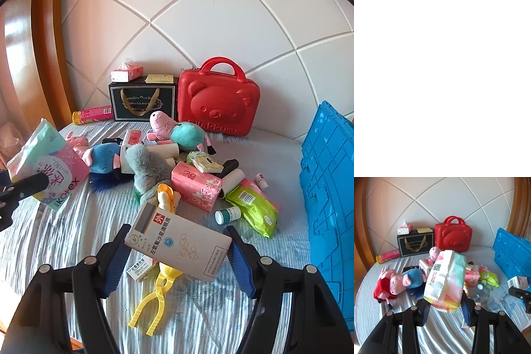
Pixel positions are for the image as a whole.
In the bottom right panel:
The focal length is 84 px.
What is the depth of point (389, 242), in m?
0.609
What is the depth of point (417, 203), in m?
0.469
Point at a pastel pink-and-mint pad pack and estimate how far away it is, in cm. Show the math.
Position in the image: (446, 277)
Edge pixels: (428, 277), (463, 284)
Size in the image = √((463 - 428)² + (284 - 277)²) = 36 px
Physical size ≈ 4.5 cm
Depth = focal length · physical size / size in the image = 84 · 4.5 / 36 = 10.5 cm
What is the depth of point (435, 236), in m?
0.588
